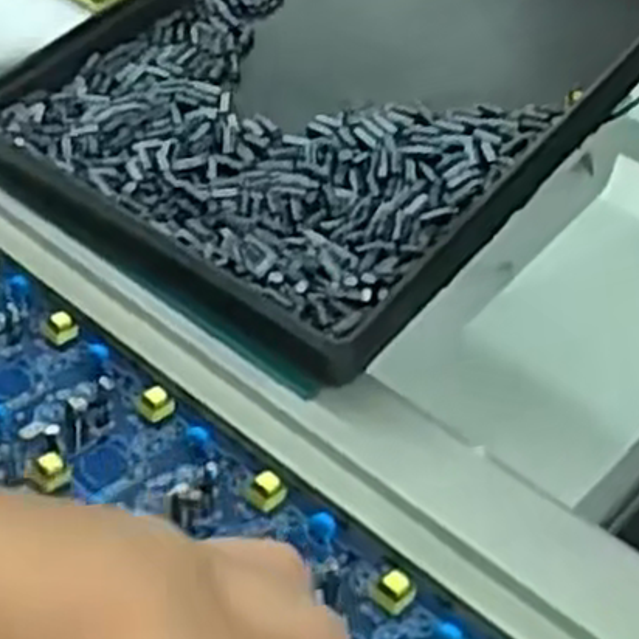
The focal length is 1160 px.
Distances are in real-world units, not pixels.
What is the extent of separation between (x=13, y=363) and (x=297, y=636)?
0.178m

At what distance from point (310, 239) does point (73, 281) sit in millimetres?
88

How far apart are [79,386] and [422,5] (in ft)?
0.768

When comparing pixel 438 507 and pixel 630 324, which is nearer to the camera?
pixel 438 507

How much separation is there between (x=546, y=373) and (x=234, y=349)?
227 mm

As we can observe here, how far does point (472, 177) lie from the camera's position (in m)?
0.428

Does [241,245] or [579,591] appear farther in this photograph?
[241,245]

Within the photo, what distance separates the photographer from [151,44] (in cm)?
49.0

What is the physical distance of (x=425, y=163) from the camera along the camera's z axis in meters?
0.435

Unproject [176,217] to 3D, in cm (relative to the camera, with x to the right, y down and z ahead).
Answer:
(-5.1, -3.6, 41.2)

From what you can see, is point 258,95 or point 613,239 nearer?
point 258,95

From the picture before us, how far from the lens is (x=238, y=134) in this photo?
1.483 feet

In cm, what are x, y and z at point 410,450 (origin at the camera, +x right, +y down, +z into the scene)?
(2.8, 4.1, 37.1)

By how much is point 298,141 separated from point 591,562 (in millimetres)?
191

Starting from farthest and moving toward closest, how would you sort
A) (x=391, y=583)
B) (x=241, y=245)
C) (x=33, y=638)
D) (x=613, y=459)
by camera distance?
1. (x=613, y=459)
2. (x=241, y=245)
3. (x=391, y=583)
4. (x=33, y=638)

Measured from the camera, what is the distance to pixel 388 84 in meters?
0.463

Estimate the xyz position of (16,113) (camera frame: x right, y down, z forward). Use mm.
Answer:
(-121, -82, 454)

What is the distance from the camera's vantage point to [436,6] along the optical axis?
19.66 inches

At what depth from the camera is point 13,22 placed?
1.619ft

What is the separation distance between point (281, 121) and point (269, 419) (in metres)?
0.134

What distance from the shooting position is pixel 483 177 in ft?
1.399

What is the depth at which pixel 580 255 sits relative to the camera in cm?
64.6

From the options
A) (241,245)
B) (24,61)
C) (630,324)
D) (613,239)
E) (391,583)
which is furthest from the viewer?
(613,239)
